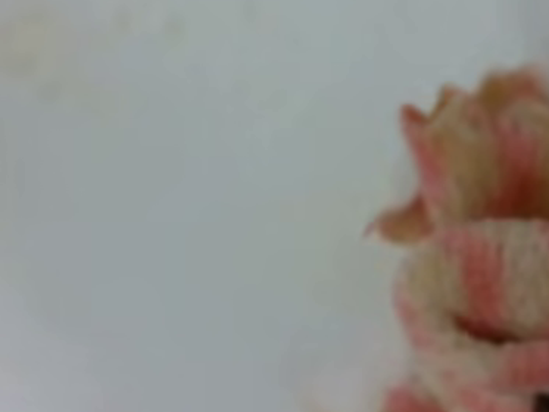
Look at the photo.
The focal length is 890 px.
**Say the depth of point (x=65, y=320). Answer in millimetres.**
167 millimetres

**In three-dimensional space, how far apart are point (x=281, y=146) and point (x=22, y=53) in millimetres?**
54 millimetres

**Can you tell how far point (x=28, y=61) is from the camera in millimetres?**
173 millimetres

**Point (x=281, y=146) is how far from the camera in millimetres?**
164 millimetres

